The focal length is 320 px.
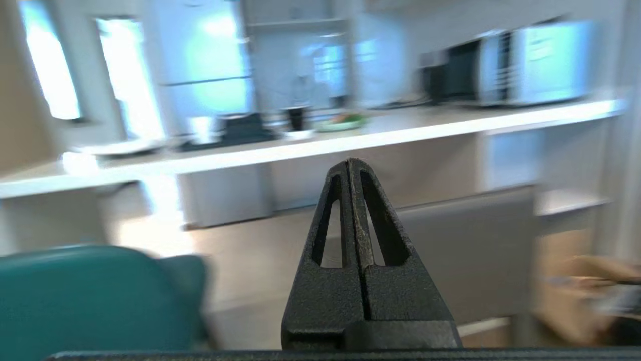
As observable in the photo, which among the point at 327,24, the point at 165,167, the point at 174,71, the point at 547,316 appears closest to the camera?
the point at 165,167

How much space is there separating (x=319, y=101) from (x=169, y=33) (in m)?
1.47

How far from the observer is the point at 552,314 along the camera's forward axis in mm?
1124

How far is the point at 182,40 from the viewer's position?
2278mm

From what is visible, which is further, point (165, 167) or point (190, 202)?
point (190, 202)

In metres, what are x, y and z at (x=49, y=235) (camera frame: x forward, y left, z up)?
(1.031, 0.881, -0.166)

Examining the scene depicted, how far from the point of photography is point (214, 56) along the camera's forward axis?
92.78 inches

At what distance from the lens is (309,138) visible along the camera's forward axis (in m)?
1.04

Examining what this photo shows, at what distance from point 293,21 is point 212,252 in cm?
210.0

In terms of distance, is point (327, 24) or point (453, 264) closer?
point (453, 264)

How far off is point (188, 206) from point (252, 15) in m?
1.73

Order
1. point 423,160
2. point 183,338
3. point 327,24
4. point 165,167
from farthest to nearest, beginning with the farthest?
1. point 327,24
2. point 423,160
3. point 165,167
4. point 183,338

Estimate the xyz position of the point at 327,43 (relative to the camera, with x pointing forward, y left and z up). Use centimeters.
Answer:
(312.3, -4.7, 136.4)

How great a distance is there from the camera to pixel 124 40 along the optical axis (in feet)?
13.41

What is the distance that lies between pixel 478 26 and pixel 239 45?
1614 millimetres

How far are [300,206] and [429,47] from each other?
164.3 centimetres

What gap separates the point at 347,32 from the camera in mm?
2760

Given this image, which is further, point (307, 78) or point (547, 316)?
point (307, 78)

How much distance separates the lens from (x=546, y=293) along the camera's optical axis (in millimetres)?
1164

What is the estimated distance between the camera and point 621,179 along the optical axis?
1.23 meters

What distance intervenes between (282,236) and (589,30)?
1.99 meters

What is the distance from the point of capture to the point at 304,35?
3.06 meters

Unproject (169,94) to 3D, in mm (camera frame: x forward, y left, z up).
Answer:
(2356, 1126, 655)
